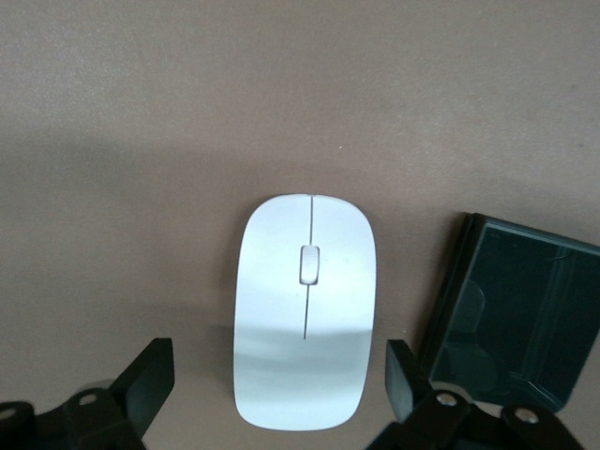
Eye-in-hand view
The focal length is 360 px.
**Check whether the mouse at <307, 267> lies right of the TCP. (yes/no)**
yes

